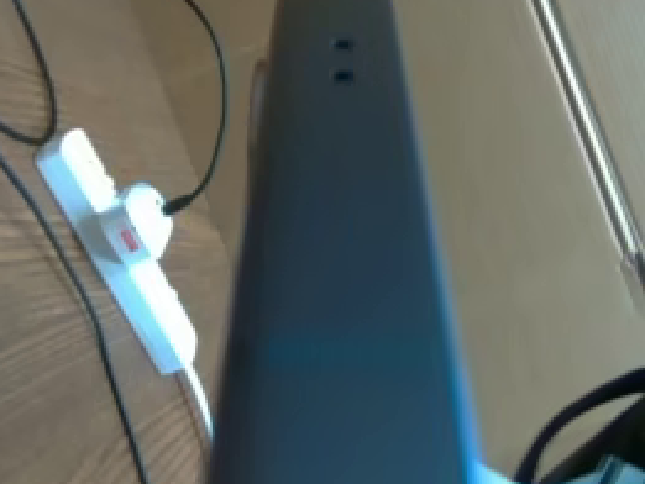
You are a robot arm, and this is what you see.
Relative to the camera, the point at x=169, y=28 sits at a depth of 98.5 centimetres.
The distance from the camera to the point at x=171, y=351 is 63.8 centimetres.
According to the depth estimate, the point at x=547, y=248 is 92.8 centimetres from the camera.
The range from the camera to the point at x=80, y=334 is 54.0 centimetres.
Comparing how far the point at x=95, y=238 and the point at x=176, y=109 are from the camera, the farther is the point at x=176, y=109.
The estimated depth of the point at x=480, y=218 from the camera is 93.8 centimetres.
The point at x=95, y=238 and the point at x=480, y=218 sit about 49.5 centimetres from each other.
